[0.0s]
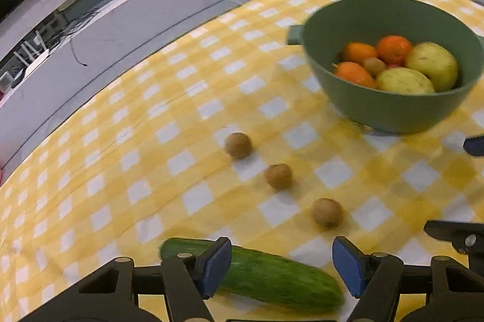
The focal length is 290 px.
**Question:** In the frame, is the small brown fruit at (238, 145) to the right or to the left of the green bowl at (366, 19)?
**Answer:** left

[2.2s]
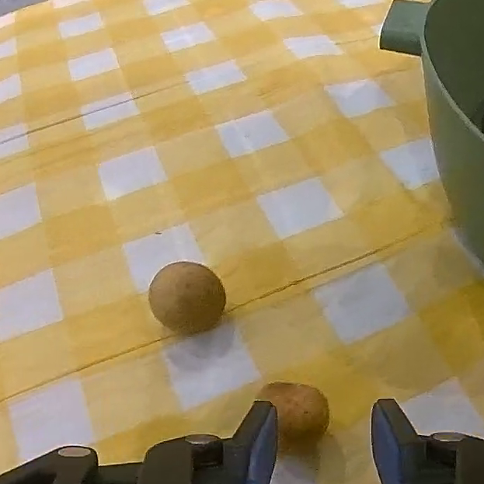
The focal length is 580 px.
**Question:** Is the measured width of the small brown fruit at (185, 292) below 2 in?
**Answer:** Yes.

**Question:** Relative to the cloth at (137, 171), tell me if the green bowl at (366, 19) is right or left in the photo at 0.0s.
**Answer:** right

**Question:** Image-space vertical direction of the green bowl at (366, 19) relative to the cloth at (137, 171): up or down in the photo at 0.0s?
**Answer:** up

